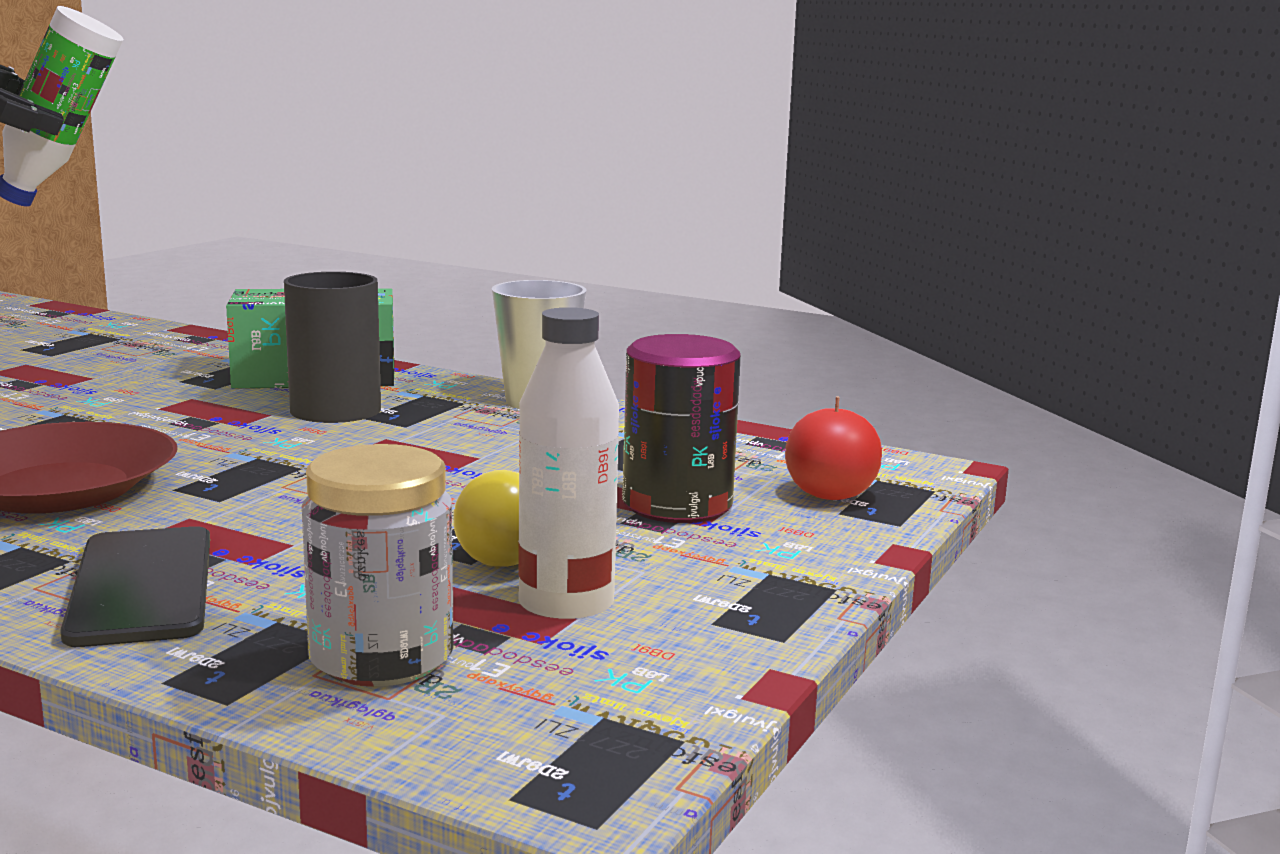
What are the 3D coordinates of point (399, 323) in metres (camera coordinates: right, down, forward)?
(-0.901, -0.388, 5.127)

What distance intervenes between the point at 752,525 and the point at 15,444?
513 mm

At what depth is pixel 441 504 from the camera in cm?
65.9

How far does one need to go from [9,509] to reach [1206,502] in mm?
3188

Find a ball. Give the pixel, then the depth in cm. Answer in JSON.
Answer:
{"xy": [490, 518], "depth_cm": 77.7}

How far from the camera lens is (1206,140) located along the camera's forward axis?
3531 millimetres

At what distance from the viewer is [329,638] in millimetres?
654

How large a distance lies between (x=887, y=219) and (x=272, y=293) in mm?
4104

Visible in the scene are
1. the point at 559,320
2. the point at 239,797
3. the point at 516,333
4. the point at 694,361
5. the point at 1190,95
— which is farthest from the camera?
the point at 1190,95

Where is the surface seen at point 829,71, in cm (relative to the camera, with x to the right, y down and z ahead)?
(74.4, -139.5, 537.0)

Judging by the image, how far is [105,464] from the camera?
950 mm

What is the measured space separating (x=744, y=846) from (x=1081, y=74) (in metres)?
2.81

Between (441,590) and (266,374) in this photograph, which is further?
(266,374)

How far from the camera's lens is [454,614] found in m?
0.74

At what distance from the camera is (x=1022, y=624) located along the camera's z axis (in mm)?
2736

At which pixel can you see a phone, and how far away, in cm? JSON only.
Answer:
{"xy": [139, 587], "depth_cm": 74.5}

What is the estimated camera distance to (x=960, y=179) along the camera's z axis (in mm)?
4584

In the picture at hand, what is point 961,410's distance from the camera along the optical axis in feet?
13.83

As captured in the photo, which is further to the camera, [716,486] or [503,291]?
[503,291]
